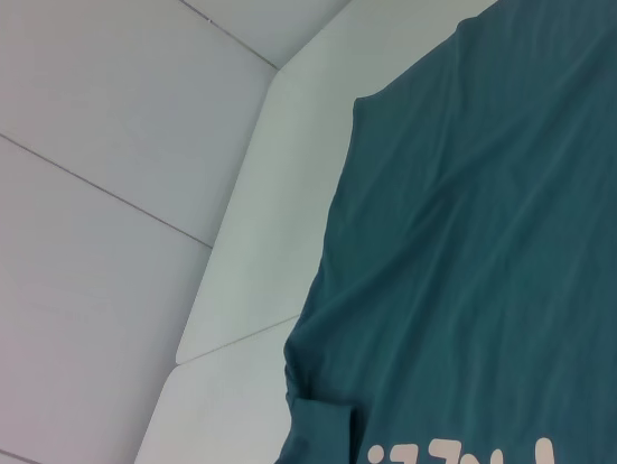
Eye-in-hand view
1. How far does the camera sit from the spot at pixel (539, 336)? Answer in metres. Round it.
Estimated at 0.42 metres.
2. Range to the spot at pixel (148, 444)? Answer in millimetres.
Maybe 909 millimetres.
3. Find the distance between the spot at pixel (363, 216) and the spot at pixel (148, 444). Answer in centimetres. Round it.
I'd say 45 centimetres.
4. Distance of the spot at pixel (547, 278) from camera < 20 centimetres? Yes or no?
no
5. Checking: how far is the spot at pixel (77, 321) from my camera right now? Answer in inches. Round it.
Close to 38 inches.
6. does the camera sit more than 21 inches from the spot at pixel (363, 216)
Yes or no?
yes
